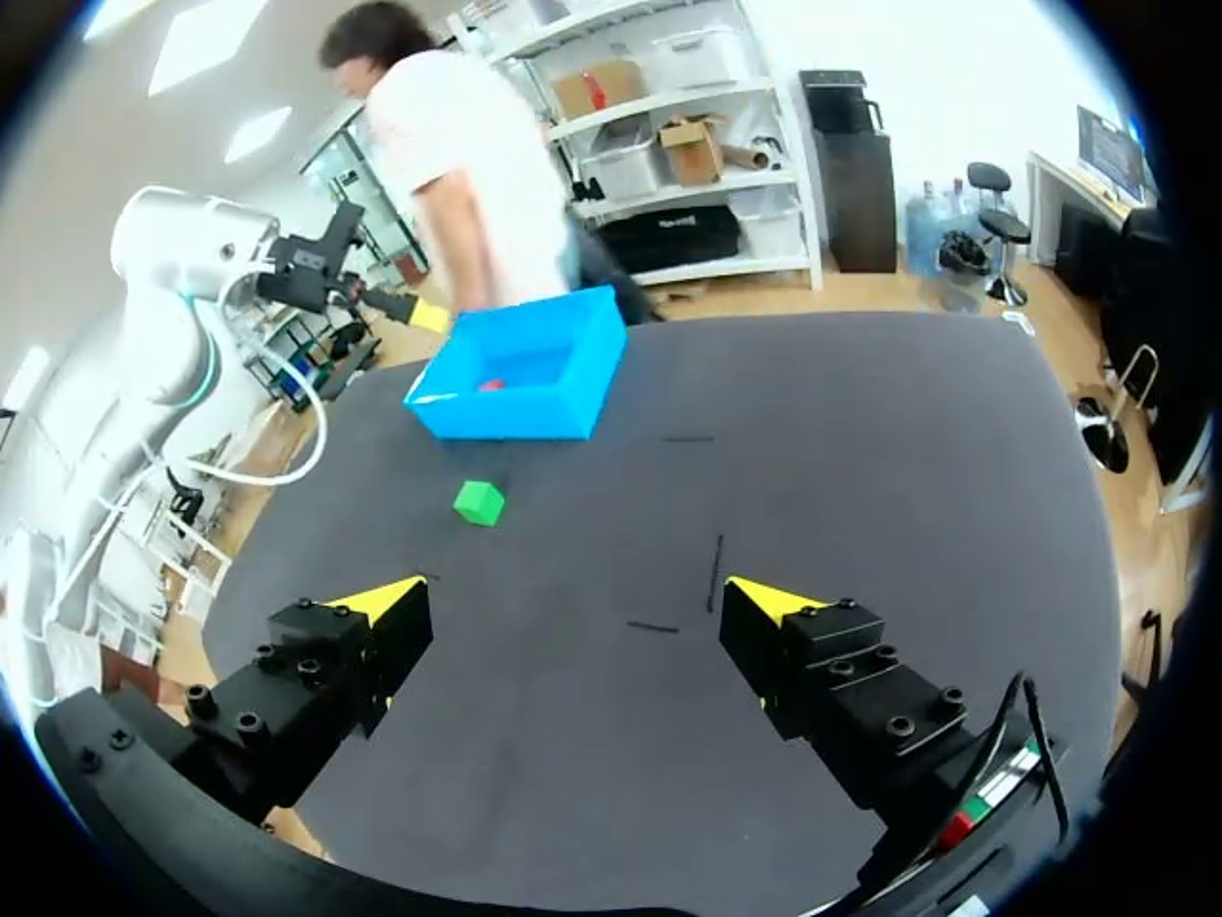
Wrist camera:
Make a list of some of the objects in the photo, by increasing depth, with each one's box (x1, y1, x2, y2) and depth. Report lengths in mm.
green cube: [453, 481, 504, 527], 353 mm
blue box: [403, 287, 626, 439], 501 mm
cardboard box: [661, 117, 724, 187], 1207 mm
white metal shelf: [575, 168, 796, 218], 1243 mm
clear plastic bin: [582, 115, 668, 199], 1294 mm
clear plastic bin: [729, 187, 804, 258], 1376 mm
white metal shelf: [634, 252, 811, 287], 1578 mm

